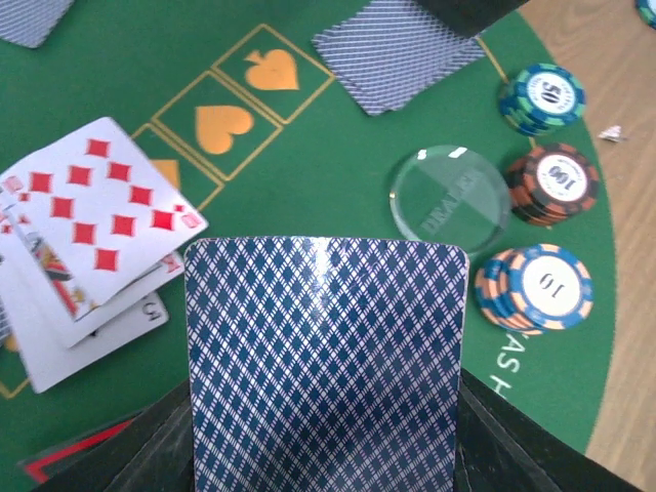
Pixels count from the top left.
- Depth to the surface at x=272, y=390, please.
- Its depth is about 0.081m.
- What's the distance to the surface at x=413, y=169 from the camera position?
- That's 0.214m.
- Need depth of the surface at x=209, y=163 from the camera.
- Close to 0.209m.
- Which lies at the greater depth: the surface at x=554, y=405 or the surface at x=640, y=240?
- The surface at x=640, y=240 is the farther one.
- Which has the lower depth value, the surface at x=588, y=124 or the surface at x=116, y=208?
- The surface at x=116, y=208, it seems.
